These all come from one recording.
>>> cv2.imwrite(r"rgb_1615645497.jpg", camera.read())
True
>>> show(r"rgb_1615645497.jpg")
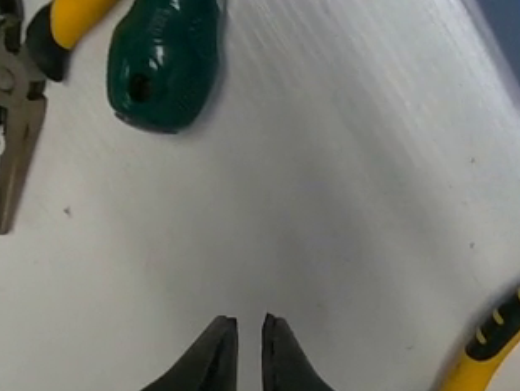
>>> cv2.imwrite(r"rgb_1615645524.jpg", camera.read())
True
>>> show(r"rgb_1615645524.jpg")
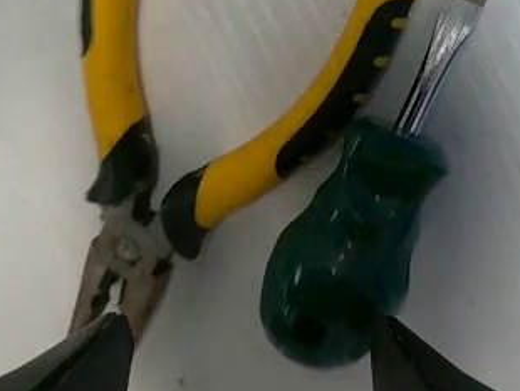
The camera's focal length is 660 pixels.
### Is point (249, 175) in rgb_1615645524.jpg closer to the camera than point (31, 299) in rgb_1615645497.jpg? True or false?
true

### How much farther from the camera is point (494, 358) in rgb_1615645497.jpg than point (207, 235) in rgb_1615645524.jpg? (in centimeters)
2.8

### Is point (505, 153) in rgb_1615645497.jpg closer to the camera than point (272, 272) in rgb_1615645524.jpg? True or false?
false

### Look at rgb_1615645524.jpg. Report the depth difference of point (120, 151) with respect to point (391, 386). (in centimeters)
4.9

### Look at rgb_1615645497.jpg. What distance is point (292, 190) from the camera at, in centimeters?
23.0

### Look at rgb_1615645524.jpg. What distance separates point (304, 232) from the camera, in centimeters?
15.2

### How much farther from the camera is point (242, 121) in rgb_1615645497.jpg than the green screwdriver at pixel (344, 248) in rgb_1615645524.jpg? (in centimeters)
8.2

